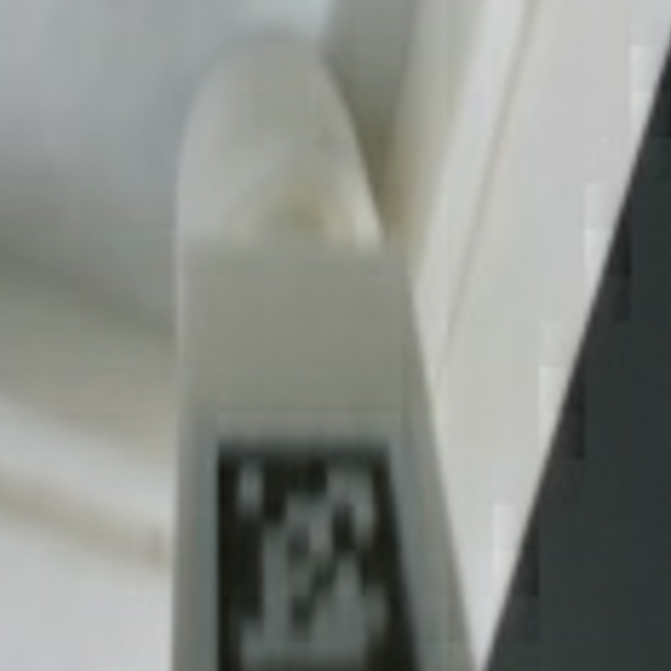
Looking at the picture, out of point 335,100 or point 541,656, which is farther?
point 541,656

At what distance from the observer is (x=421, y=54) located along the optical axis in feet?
0.498

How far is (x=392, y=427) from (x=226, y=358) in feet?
0.068

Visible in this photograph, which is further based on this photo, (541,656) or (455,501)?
(541,656)

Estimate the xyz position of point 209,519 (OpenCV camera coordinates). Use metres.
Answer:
(-0.014, 0.011, 0.099)

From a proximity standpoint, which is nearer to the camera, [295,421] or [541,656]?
[295,421]

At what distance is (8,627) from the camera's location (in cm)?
14.3

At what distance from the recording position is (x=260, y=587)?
95 mm

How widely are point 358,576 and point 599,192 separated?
0.209 feet

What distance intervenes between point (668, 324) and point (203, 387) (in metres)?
0.112

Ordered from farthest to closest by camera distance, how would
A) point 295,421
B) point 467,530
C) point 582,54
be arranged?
point 467,530, point 582,54, point 295,421

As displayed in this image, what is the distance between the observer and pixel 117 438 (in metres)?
0.142

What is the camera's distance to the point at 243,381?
4.29 inches

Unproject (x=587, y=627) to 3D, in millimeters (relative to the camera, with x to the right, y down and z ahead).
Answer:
(54, 35, 202)

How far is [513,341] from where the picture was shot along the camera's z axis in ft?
0.478

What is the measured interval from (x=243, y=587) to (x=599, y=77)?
0.239 ft

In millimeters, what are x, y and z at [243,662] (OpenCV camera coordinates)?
(-9, 18, 90)

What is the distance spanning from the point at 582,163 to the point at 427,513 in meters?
0.052

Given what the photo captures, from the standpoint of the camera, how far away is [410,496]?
0.338 feet

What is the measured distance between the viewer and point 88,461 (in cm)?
13.9

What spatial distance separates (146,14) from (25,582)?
5.5 cm

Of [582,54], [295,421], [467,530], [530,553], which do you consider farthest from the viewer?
[530,553]

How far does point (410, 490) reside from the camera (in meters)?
0.103
